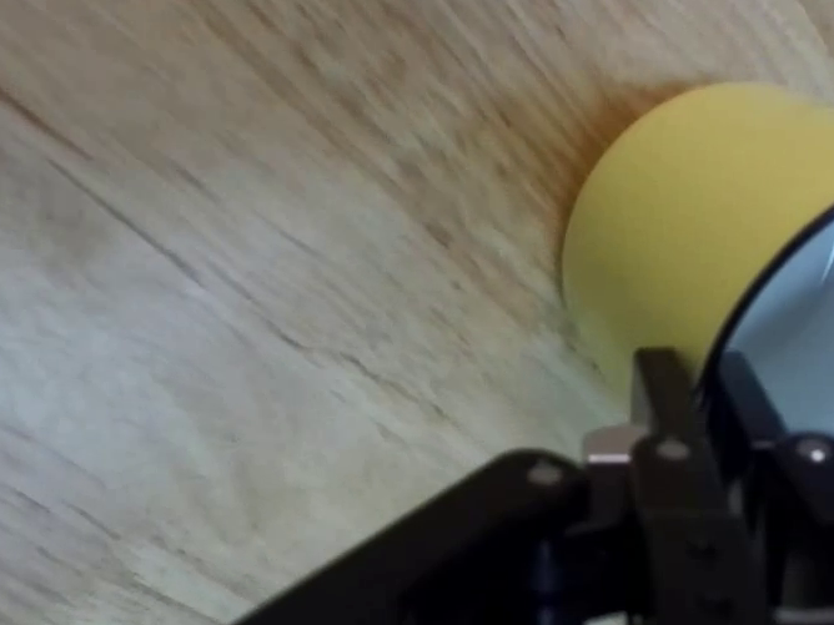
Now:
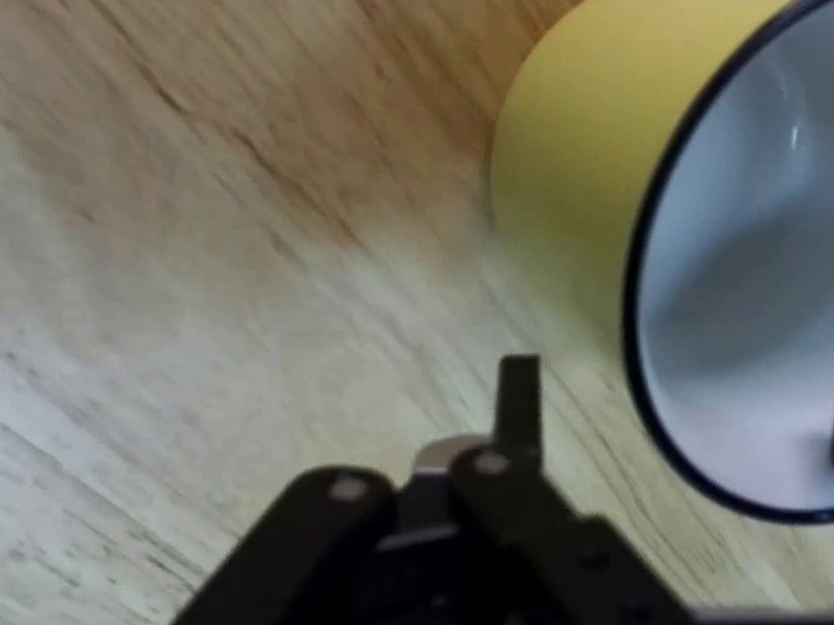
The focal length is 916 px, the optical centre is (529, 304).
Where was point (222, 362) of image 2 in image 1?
[347, 528]
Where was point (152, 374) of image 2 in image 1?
[292, 547]
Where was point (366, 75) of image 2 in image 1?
[446, 291]
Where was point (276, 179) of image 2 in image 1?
[379, 383]
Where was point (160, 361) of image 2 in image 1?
[297, 536]
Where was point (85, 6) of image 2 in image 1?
[218, 284]
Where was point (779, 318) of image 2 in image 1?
hidden
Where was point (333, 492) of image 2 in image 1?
on the gripper
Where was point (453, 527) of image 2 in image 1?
on the gripper
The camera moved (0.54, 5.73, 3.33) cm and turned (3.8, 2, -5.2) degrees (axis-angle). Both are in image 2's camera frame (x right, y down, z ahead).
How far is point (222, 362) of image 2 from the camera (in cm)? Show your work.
Same point in image 1: (347, 528)
Lens distortion: small
Without the rotation = (347, 528) rotated by (-3.8, -2, 5.2) degrees = (287, 576)
Disparity in y = 576 − 362 = 214 px
Pixels from centre = 576 − 304 = 272 px
Depth = (focal length × move down − pixels from centre × move ahead) ÷ disparity = (916 × 5.73 − 272 × 3.33) ÷ 214 = (5248.68 − 905.76) ÷ 214 = 4342.92 ÷ 214 = 20.3 cm
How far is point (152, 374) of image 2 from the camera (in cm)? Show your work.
Same point in image 1: (292, 547)
Lens distortion: small
Without the rotation = (292, 547) rotated by (-3.8, -2, 5.2) degrees = (228, 591)
Disparity in y = 591 − 374 = 217 px
Pixels from centre = 591 − 304 = 287 px
Depth = (focal length × move down − pixels from centre × move ahead) ÷ disparity = (916 × 5.73 − 287 × 3.33) ÷ 217 = (5248.68 − 955.71) ÷ 217 = 4292.97 ÷ 217 = 19.8 cm
